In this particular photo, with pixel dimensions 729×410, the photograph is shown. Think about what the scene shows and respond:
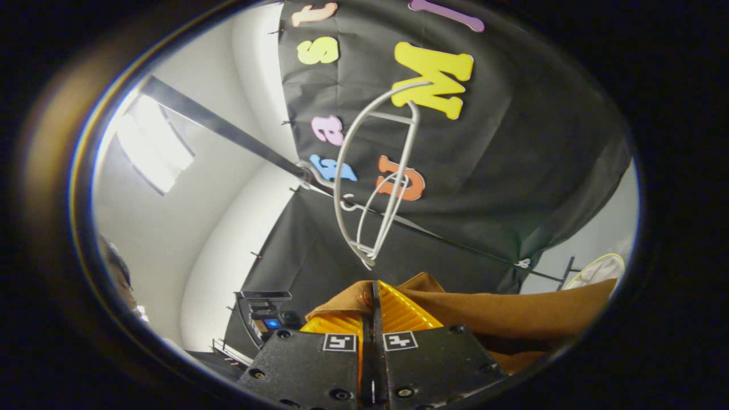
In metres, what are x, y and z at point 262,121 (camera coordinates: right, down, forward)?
(-1.090, -1.059, 1.508)

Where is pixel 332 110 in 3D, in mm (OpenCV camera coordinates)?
(-156, -537, 751)

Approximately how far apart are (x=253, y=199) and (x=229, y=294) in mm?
1257

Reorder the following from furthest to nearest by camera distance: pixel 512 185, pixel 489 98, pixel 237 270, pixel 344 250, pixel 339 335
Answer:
pixel 237 270 > pixel 344 250 > pixel 512 185 > pixel 489 98 > pixel 339 335

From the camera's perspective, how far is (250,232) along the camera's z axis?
1.631 m

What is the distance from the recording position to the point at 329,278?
1.265 metres

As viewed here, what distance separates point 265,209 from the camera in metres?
1.759

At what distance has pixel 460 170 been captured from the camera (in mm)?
707

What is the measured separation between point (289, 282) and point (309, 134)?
1.259 metres

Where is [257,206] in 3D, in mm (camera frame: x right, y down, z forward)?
(-1205, -23, 1784)

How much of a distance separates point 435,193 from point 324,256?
0.913 meters

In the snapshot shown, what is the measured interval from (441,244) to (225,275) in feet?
6.594

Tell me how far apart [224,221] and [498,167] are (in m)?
2.501

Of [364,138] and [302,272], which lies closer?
[364,138]

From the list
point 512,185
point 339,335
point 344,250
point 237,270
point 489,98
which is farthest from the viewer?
point 237,270

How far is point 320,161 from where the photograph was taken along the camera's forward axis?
1.077 metres

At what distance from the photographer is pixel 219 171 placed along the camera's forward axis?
1.531 meters

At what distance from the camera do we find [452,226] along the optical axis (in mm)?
851

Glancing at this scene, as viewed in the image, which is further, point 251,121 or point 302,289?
point 251,121

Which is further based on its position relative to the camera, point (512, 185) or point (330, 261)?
point (330, 261)

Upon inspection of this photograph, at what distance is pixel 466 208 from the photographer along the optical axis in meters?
0.782

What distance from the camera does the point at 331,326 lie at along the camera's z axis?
79 mm

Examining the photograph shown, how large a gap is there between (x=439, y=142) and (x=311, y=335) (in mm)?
786
